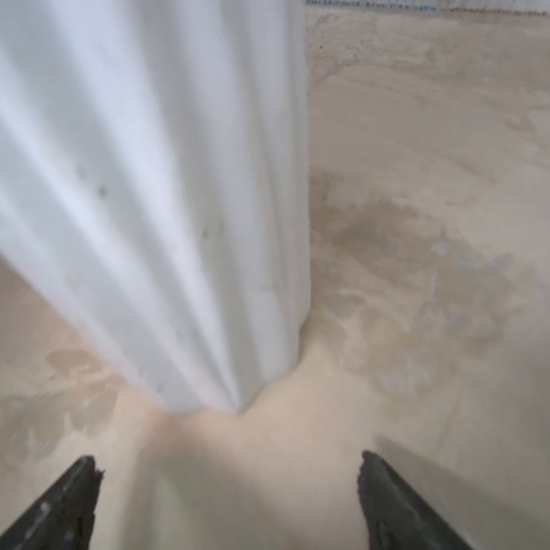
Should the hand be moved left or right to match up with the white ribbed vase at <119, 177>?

Left.

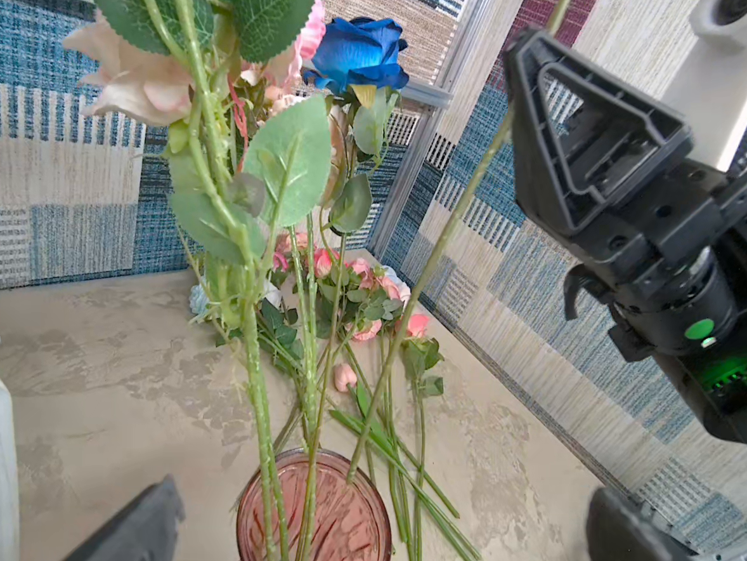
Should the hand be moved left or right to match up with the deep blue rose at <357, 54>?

Left.

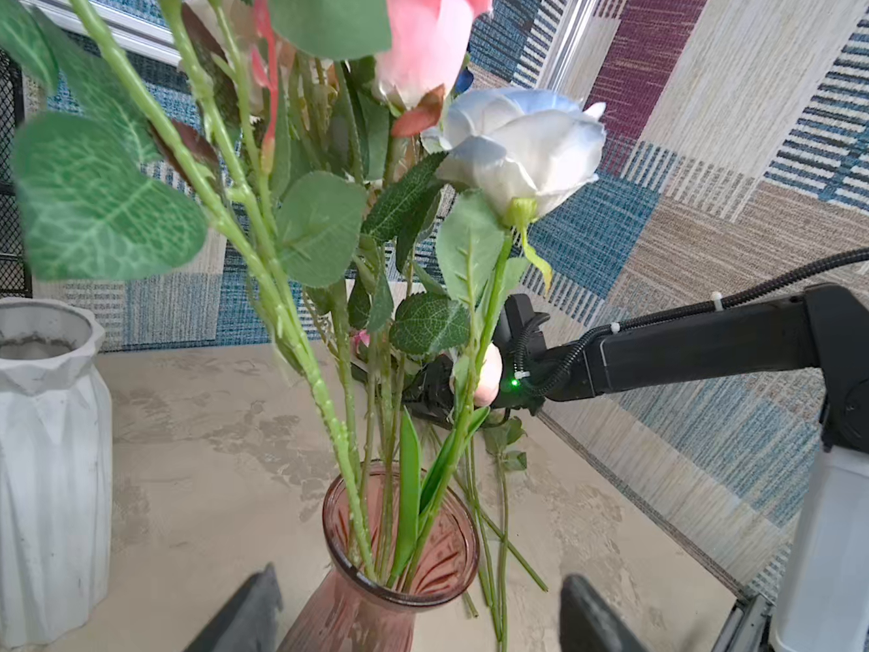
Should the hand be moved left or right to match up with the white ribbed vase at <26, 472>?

Left.

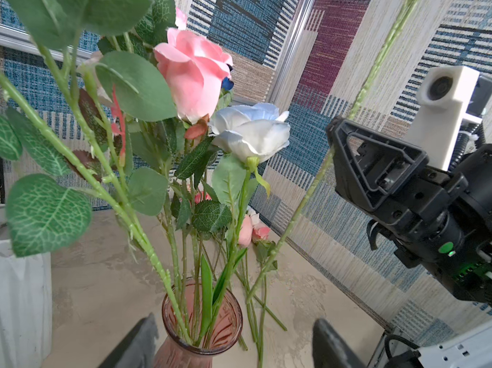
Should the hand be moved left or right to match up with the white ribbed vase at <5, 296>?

Left.

